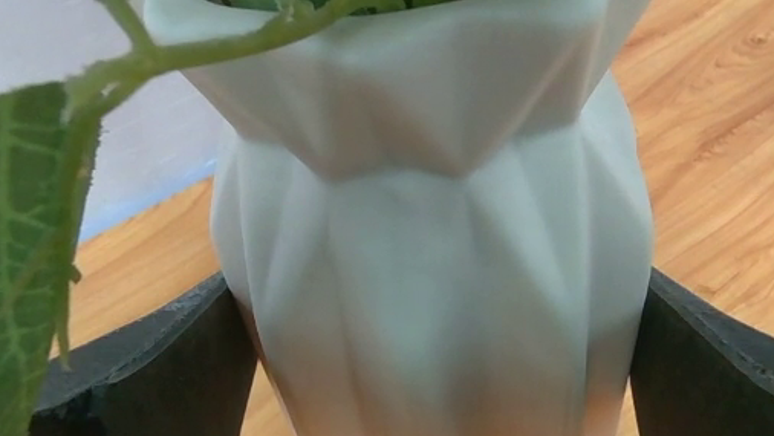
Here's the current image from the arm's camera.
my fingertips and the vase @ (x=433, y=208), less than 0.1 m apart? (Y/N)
Y
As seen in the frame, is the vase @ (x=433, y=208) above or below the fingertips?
above
